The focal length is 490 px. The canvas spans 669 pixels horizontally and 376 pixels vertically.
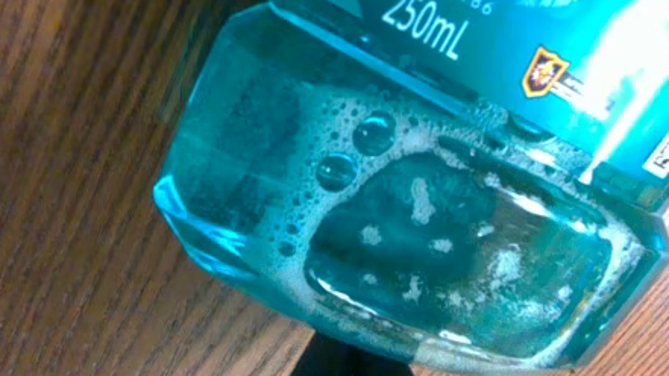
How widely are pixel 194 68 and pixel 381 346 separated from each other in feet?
0.18

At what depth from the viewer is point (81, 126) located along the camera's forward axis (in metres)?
0.09

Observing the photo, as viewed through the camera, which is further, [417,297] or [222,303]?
[222,303]

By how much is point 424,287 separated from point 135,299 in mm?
67

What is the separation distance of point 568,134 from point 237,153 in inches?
1.60

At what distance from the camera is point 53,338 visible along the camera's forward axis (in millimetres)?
106

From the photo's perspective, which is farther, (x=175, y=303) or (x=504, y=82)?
(x=175, y=303)

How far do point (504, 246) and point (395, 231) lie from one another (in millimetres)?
14

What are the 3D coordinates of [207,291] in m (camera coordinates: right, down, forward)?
(-0.027, 0.022, 0.106)

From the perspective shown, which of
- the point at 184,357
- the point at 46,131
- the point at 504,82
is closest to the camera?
the point at 504,82

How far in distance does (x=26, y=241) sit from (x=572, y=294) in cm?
9.6

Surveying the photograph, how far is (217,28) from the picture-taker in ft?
0.28

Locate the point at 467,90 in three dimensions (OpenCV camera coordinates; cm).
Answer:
(1.5, -1.1, 5.6)

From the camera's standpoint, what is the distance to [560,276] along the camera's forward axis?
0.07m

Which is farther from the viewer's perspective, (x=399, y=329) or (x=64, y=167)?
(x=64, y=167)

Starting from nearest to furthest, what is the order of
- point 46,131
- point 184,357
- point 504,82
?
point 504,82 → point 46,131 → point 184,357

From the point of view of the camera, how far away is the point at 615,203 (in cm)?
6.3

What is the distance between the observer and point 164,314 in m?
0.11

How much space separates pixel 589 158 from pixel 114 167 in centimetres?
7.9

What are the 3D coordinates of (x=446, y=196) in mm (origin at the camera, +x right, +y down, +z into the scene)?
(14, 1, 60)

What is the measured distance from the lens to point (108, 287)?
10.3cm

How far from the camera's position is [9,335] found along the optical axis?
0.10m

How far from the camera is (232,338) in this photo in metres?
0.11
